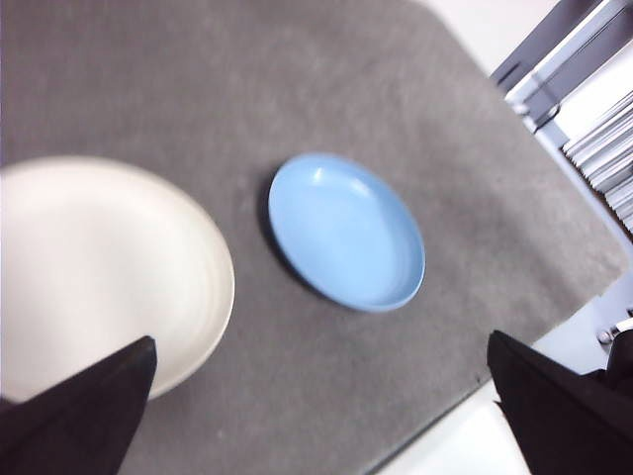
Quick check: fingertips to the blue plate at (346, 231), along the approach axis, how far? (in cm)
37.7 centimetres
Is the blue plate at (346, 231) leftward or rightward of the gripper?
right
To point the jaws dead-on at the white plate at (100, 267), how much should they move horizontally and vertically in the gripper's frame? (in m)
left: 0.176 metres and down: 0.074 metres
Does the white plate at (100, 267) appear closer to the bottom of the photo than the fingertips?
no
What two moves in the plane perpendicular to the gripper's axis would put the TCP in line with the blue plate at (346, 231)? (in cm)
right: 2.5 centimetres and down: 10.1 centimetres
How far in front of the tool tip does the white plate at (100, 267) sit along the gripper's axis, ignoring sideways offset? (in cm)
21.7 centimetres
